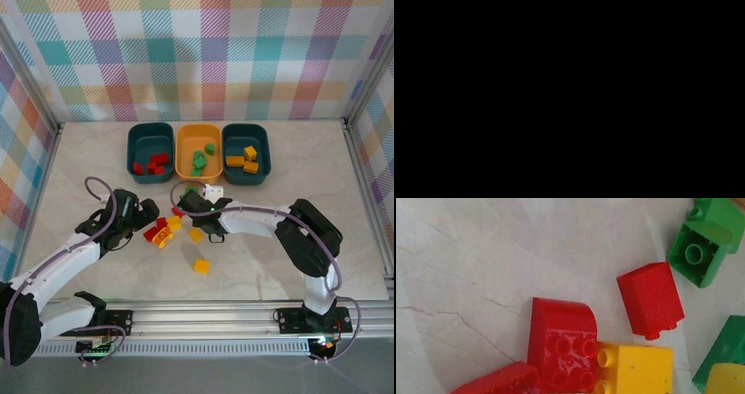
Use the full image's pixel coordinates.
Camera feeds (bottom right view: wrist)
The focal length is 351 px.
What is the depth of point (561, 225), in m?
0.208
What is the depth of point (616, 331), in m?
0.217
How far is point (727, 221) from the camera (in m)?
0.249
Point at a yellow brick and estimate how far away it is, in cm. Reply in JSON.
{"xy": [637, 375], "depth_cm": 18.2}
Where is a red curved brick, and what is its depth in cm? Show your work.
Location: (561, 342)
Edges: (563, 301), (563, 393)
Size in pixels = 393 - 301 = 92 px
True size ≈ 4.7 cm
Distance = focal length * true size / size in pixels = 351 * 4.7 / 92 = 17.9 cm
